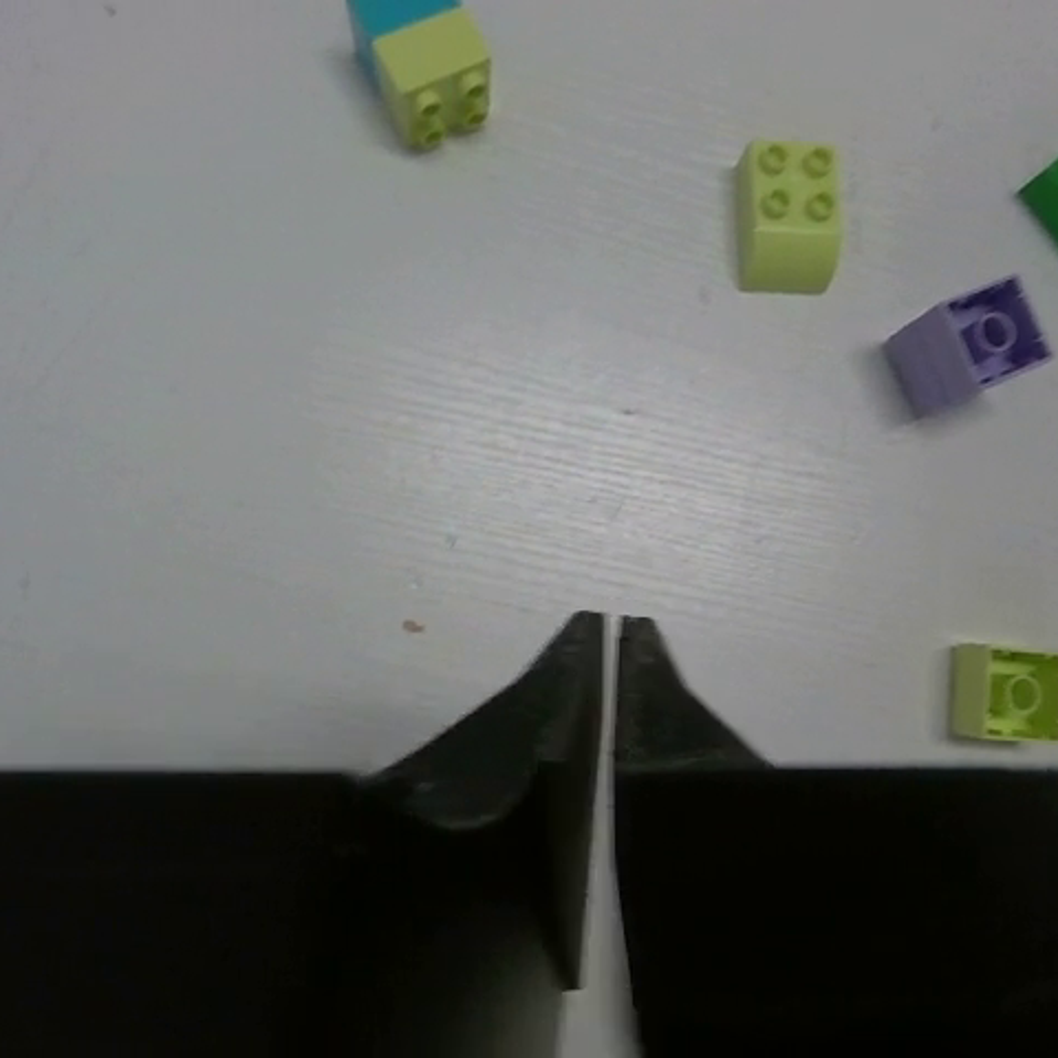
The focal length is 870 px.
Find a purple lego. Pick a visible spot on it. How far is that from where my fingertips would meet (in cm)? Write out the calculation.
Where the fingertips would meet: pixel (611, 634), depth: about 14.9 cm
Purple lego: pixel (975, 340), depth: about 28.5 cm
Ahead = object depth - fingertip depth = 28.5 - 14.9 = 13.6 cm
Right of the fingertips: about 11.5 cm
Down from the fingertips: about -8.2 cm
Total distance = sqrt(ahead^2 + right^2 + down^2) = sqrt(13.6^2 + 11.5^2 + (-8.2)^2) = 19.6 cm
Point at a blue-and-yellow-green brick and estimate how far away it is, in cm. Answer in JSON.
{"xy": [422, 49], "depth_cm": 26.5}
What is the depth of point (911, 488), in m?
0.316
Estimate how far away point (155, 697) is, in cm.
26.2
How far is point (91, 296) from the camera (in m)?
0.269
